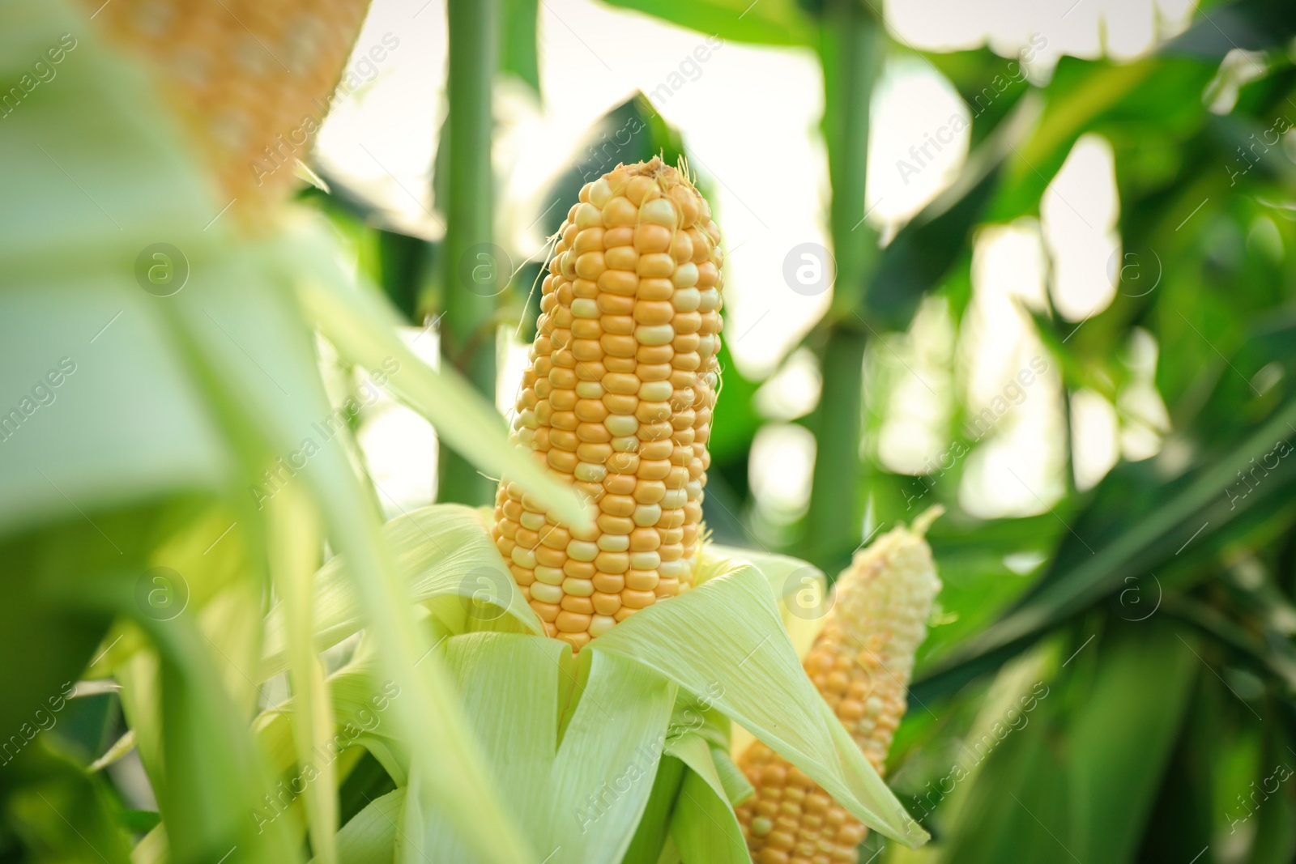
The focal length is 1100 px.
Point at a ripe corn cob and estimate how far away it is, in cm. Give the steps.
Location: (620, 403)
Edges: (585, 644), (654, 158)
Span in the image = √((654 - 585)² + (644 - 158)²) = 491 px
Actual span ≈ 13.7 cm
Distance = focal length · actual span / span in the image = 1100 · 13.7 / 491 = 30.7 cm
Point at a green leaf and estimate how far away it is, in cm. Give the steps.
Location: (758, 686)
Edges: (654, 605), (924, 838)
Span in the image = √((924 - 654)² + (838 - 605)²) = 357 px
Actual span ≈ 9.7 cm
Distance = focal length · actual span / span in the image = 1100 · 9.7 / 357 = 29.9 cm
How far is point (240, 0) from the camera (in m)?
0.196
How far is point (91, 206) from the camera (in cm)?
17.6
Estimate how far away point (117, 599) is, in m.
0.207
